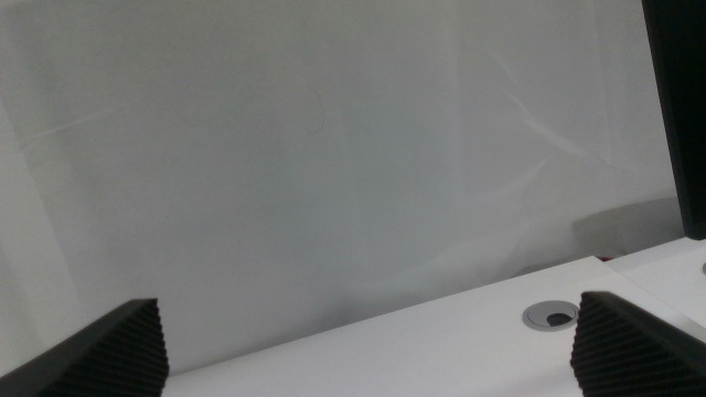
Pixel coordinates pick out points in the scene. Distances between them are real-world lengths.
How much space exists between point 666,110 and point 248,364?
1.574ft

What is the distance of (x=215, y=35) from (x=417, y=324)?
0.384m

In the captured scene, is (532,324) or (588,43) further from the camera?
(588,43)

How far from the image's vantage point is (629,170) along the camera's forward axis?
65.4 cm

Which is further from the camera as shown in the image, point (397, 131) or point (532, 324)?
point (397, 131)

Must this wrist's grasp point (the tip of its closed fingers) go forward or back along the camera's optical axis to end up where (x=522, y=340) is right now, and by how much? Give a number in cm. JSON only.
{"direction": "forward", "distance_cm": 36.9}

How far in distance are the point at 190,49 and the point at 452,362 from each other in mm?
411

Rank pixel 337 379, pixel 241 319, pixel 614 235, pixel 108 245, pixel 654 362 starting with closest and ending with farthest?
pixel 654 362
pixel 337 379
pixel 108 245
pixel 241 319
pixel 614 235

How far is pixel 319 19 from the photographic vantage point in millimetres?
534

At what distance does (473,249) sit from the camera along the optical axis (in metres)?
0.636

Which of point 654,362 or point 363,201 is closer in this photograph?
point 654,362

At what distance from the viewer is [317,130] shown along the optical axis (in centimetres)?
56.1

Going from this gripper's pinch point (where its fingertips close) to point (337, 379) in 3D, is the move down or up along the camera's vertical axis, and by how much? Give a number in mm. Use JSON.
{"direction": "down", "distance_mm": 148}

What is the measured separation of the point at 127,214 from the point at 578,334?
1.698 feet

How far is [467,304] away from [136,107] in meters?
0.426

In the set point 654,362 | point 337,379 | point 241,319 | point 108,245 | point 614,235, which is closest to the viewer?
point 654,362

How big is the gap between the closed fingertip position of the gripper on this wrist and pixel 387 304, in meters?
0.522

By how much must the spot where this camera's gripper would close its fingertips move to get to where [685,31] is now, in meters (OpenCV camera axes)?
(0.245, -0.158, 0.250)

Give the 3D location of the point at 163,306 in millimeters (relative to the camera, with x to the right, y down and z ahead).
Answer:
(-209, 121, 576)

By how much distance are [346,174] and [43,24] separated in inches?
13.47

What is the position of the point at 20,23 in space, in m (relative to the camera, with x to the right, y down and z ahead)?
(-0.317, -0.173, 0.487)

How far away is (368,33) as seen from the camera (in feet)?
1.796

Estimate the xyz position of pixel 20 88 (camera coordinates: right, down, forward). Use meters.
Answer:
(-0.325, -0.112, 0.499)

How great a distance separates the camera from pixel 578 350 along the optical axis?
118mm

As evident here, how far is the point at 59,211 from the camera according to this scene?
53.3 centimetres

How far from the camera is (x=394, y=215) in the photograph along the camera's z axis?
60.3 centimetres

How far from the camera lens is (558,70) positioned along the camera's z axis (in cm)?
60.4
